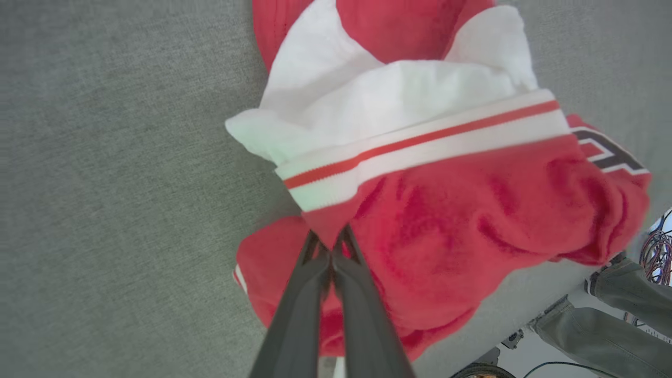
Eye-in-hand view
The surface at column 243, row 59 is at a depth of 13.3 cm.
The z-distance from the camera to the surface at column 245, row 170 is 14.0 cm.
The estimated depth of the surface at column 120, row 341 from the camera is 13.3 cm.
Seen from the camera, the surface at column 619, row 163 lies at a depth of 10.8 cm.
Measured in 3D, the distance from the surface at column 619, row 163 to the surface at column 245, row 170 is 17.8 cm.
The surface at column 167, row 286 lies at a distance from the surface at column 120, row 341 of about 4.0 cm.
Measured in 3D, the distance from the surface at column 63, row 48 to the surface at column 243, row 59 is 8.1 cm.
